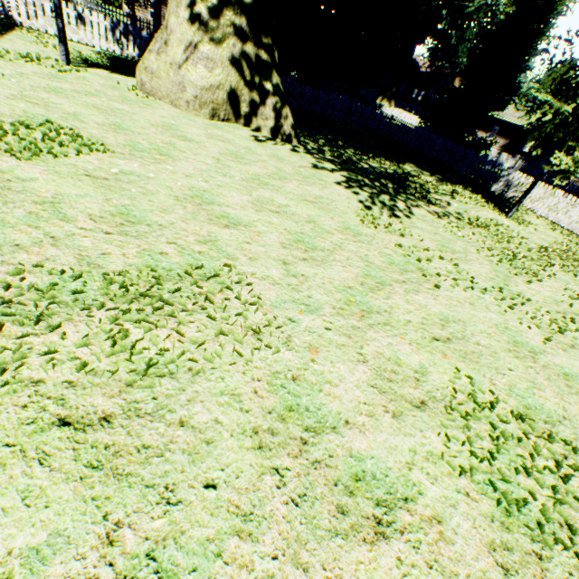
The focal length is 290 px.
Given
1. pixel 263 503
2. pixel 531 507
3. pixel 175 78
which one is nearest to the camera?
pixel 263 503

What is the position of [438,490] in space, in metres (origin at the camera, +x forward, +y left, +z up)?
(2.34, -1.20, -1.63)

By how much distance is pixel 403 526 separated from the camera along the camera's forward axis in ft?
6.78

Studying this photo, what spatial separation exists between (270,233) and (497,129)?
53.4 metres

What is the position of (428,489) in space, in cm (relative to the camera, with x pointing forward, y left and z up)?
(232, -111, -161)

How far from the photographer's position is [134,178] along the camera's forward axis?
4.85 m

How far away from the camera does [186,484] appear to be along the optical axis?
188cm

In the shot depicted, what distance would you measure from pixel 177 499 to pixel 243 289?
84.9 inches

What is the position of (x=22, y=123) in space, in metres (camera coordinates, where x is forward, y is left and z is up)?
(5.06, 4.67, 2.90)

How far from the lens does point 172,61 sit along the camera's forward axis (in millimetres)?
8742

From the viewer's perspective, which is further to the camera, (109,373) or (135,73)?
(135,73)

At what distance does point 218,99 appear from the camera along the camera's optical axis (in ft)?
29.6

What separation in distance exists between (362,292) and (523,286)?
467cm

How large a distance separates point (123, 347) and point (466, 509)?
10.0ft

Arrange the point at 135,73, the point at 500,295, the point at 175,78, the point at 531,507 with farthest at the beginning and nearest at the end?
the point at 135,73 > the point at 175,78 > the point at 500,295 > the point at 531,507

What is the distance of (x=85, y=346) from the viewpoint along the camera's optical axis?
2.38m

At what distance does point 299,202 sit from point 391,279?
268 cm

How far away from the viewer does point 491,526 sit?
2248 mm

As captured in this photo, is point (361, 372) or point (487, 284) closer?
point (361, 372)

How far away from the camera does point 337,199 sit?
7.20m

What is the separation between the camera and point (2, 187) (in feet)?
11.9

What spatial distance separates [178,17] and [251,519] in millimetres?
11715

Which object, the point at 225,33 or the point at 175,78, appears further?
the point at 175,78
